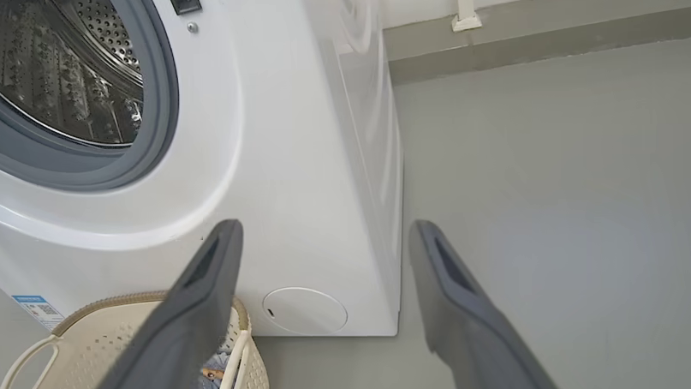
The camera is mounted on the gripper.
Compute the norm of the vector from the basket near 106,306 to the spot at 296,206. In centimetres, please. Number only. -> 33.5
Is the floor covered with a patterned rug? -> No, the floor is plain grey with no rug on it.
Now find how far the spot at 670,223 is from the spot at 671,108. In centimetres, please. Number only. -> 28.2
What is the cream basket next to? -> The basket is next to the front of the white washing machine.
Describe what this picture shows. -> Two grey gripper fingers reach toward a white front-loading washing machine with its round drum opening visible, with a cream basket at the lower left and a plain grey floor to the right.
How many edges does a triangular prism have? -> Nine edges
